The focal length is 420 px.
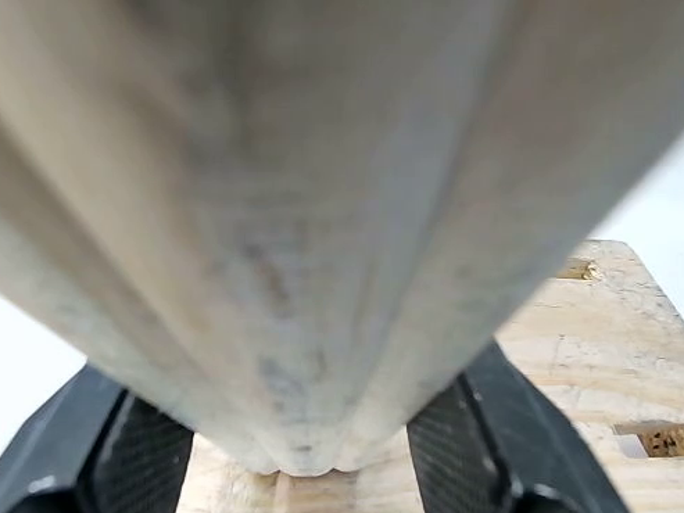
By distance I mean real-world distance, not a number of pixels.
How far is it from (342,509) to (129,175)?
9.4 centimetres

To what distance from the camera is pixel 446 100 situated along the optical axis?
3.3 cm

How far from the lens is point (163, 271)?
1.73 inches

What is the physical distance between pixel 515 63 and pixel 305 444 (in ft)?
0.217

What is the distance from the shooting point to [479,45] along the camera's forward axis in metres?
0.031

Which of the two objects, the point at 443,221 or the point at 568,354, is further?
the point at 568,354

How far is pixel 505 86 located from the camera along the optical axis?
1.32 inches

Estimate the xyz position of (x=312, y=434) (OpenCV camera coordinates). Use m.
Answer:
(-0.005, 0.031, 0.070)

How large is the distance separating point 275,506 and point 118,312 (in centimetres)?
7.3

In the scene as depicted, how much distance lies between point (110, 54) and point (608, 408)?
0.482ft

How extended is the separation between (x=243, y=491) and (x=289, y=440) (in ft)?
0.129

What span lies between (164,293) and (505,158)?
3.8 cm

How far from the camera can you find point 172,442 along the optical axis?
6.8cm

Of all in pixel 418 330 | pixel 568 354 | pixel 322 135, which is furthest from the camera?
pixel 568 354

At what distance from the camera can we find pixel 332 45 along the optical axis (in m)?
0.030

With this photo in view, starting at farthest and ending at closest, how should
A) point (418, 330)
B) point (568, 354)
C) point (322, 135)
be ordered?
point (568, 354) > point (418, 330) > point (322, 135)

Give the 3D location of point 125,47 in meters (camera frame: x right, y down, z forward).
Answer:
(-0.015, -0.015, 0.029)

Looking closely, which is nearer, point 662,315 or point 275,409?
point 275,409

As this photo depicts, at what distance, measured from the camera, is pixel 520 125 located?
0.036 meters

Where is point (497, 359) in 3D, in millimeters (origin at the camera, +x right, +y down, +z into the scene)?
(25, 17, 68)

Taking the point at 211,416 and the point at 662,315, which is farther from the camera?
the point at 662,315

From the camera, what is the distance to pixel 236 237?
0.040 meters

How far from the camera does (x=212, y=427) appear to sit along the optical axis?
2.76 inches
